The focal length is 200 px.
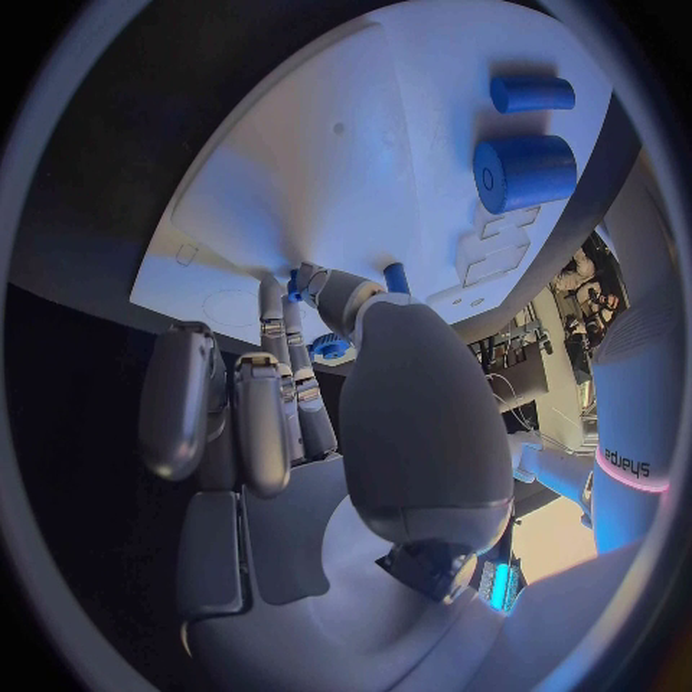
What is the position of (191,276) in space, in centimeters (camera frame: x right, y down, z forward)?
(-11.3, -4.2, 11.7)

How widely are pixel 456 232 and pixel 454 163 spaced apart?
59mm

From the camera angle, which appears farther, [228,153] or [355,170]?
[355,170]

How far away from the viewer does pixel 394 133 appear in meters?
0.064

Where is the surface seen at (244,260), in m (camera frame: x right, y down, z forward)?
(-0.059, -0.042, 0.105)

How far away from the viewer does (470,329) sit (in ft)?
1.501

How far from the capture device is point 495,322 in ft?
1.517

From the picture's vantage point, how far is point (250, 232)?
0.090 meters

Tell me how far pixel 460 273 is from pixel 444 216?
0.211ft

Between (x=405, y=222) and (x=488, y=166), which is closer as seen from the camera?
(x=488, y=166)

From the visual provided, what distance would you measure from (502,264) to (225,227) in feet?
0.732

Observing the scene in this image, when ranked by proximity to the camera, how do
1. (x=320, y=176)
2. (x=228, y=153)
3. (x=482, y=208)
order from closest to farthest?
(x=228, y=153), (x=320, y=176), (x=482, y=208)

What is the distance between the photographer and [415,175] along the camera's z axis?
0.087m

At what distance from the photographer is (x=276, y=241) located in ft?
0.333

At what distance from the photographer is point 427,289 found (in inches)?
8.00

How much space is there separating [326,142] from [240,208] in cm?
4.7

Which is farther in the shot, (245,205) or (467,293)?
(467,293)

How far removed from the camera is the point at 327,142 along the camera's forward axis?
2.45 inches

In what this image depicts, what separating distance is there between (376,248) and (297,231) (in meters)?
0.057

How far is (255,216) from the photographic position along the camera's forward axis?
83 mm

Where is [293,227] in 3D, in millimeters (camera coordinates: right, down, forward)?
(-26, -52, 96)

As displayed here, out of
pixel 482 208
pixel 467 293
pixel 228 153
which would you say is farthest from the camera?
pixel 467 293

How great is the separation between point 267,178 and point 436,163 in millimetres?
87
